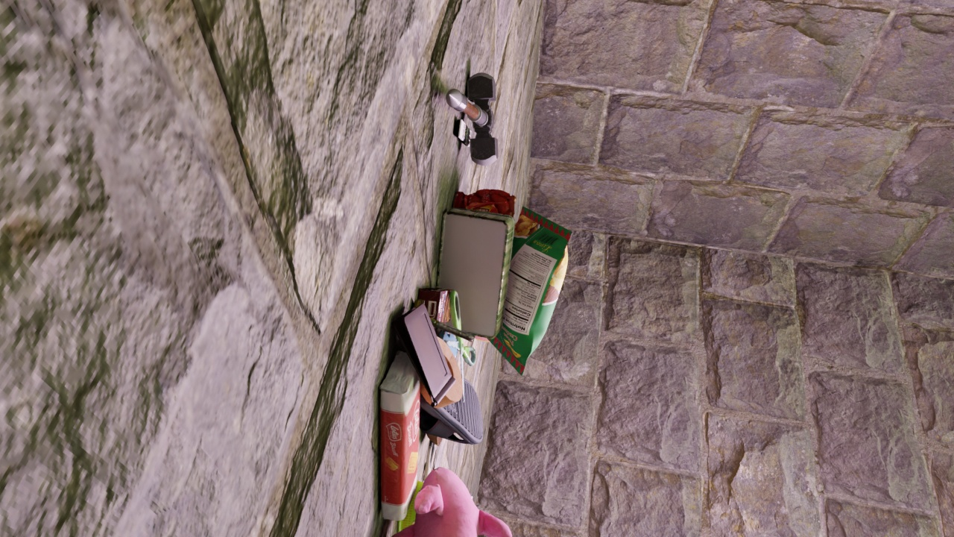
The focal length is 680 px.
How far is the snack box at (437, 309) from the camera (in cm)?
104.4
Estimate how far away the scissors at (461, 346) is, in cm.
104.8
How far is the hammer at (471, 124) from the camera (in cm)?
103.2
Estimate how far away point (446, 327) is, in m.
0.949
